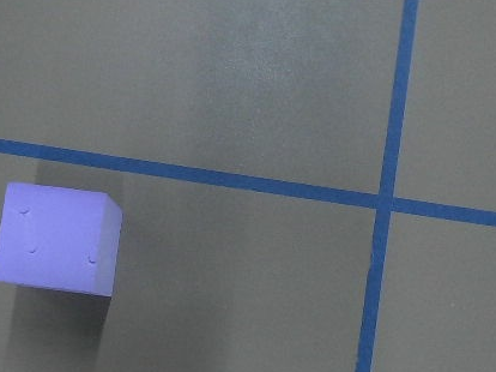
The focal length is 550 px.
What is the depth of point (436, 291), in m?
0.378
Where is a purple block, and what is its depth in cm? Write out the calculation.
Pixel: (59, 233)
Endpoints: (0, 230), (117, 246)
Span in the image = √((117 - 0)² + (246 - 230)²) = 118 px
Real span ≈ 7.5 cm
Depth = focal length · real span / span in the image = 550 · 7.5 / 118 = 35.0 cm
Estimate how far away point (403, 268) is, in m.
0.381
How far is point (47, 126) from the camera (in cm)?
40.1
